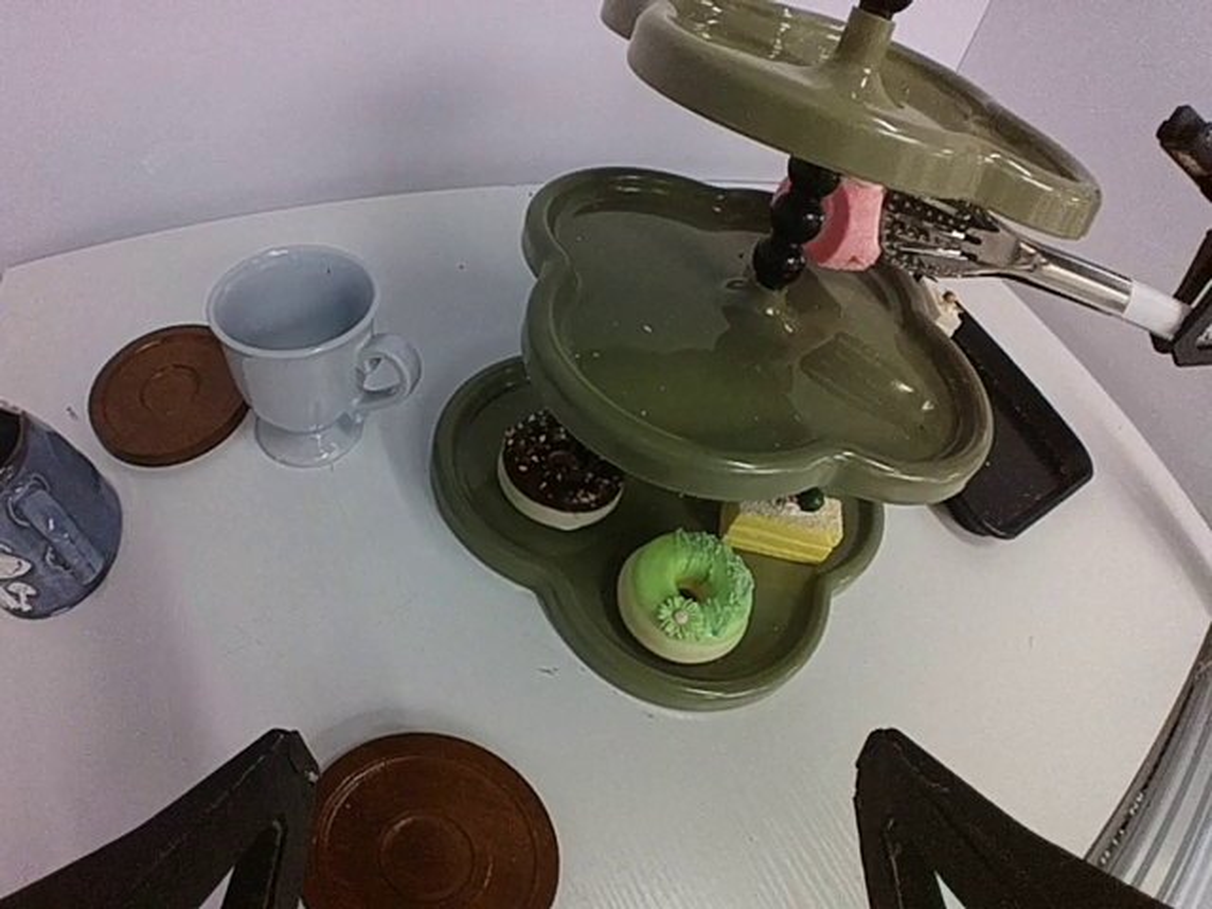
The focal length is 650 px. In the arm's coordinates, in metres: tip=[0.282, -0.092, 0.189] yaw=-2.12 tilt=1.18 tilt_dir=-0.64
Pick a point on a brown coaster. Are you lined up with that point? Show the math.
Brown coaster: pixel (434, 830)
Spot straight below the gripper: (487, 858)
Gap right in the picture ≈ -0.022 m
Gap up in the picture ≈ 0.010 m
Picture right, in the arm's axes = (cos(yaw), sin(yaw)) = (cos(-2.12), sin(-2.12)) = (-0.522, -0.853)
Picture up, in the arm's axes = (-sin(yaw), cos(yaw)) = (0.853, -0.522)
Move = gap right · picture right + gap up · picture up = -0.022 · (-0.522, -0.853) + 0.010 · (0.853, -0.522) = (0.020, 0.014) m
New position = tip + move = (0.282, -0.092) + (0.020, 0.014) = (0.302, -0.078) m
Length of the move = √(0.020² + 0.014²) = 0.024 m
Lined up (within 0.02 m)? 0.024 ≥ 0.02, so no
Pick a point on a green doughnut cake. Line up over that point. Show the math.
Green doughnut cake: pixel (686, 591)
Spot straight below the gripper: (487, 858)
Gap right in the picture ≈ 0.090 m
Gap up in the picture ≈ 0.134 m
Picture right, in the arm's axes = (cos(yaw), sin(yaw)) = (cos(-2.12), sin(-2.12)) = (-0.522, -0.853)
Picture up, in the arm's axes = (-sin(yaw), cos(yaw)) = (0.853, -0.522)
Move = gap right · picture right + gap up · picture up = 0.090 · (-0.522, -0.853) + 0.134 · (0.853, -0.522) = (0.067, -0.147) m
New position = tip + move = (0.282, -0.092) + (0.067, -0.147) = (0.349, -0.239) m
Length of the move = √(0.067² + (-0.147)²) = 0.162 m
Lined up before the move (within 0.02 m)? 0.162 ≥ 0.02, so no
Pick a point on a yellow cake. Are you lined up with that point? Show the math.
Yellow cake: pixel (781, 527)
Spot straight below the gripper: (487, 858)
Gap right in the picture ≈ 0.143 m
Gap up in the picture ≈ 0.170 m
Picture right, in the arm's axes = (cos(yaw), sin(yaw)) = (cos(-2.12), sin(-2.12)) = (-0.522, -0.853)
Picture up, in the arm's axes = (-sin(yaw), cos(yaw)) = (0.853, -0.522)
Move = gap right · picture right + gap up · picture up = 0.143 · (-0.522, -0.853) + 0.170 · (0.853, -0.522) = (0.070, -0.211) m
New position = tip + move = (0.282, -0.092) + (0.070, -0.211) = (0.352, -0.303) m
Length of the move = √(0.070² + (-0.211)²) = 0.222 m
Lined up (within 0.02 m)? 0.222 ≥ 0.02, so no
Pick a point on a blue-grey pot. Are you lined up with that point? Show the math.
Blue-grey pot: pixel (46, 514)
Spot straight below the gripper: (487, 858)
Gap right in the picture ≈ -0.203 m
Gap up in the picture ≈ 0.088 m
Picture right, in the arm's axes = (cos(yaw), sin(yaw)) = (cos(-2.12), sin(-2.12)) = (-0.522, -0.853)
Picture up, in the arm's axes = (-sin(yaw), cos(yaw)) = (0.853, -0.522)
Move = gap right · picture right + gap up · picture up = -0.203 · (-0.522, -0.853) + 0.088 · (0.853, -0.522) = (0.181, 0.127) m
New position = tip + move = (0.282, -0.092) + (0.181, 0.127) = (0.463, 0.035) m
Length of the move = √(0.181² + 0.127²) = 0.221 m
Lined up (within 0.02 m)? 0.221 ≥ 0.02, so no
